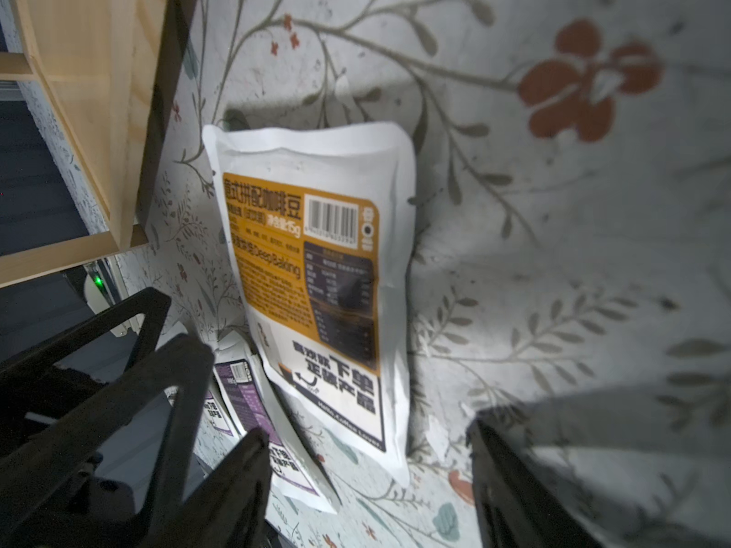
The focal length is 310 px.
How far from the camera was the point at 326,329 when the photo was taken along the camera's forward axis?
0.396 feet

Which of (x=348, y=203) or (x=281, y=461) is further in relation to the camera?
(x=281, y=461)

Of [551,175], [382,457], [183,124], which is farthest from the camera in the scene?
[183,124]

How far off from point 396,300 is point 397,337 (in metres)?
0.013

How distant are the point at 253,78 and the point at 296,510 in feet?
0.980

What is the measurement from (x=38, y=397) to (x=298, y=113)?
0.204 metres

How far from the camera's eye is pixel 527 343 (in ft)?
0.247

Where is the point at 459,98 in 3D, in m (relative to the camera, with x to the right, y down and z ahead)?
(0.021, -0.037, 0.067)

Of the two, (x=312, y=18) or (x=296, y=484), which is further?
(x=296, y=484)

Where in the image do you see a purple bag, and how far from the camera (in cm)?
(253, 413), 20.6 cm

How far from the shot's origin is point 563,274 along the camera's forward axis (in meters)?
0.065

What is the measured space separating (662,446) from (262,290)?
0.456 feet

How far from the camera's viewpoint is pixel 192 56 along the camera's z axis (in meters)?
0.138

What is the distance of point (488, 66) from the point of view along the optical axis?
6.1 cm

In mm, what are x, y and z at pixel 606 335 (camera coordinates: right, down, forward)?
(51, 12, 63)

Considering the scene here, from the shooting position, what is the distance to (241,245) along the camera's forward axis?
0.143 metres

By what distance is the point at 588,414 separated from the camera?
71 millimetres

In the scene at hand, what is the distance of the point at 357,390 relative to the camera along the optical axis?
122mm
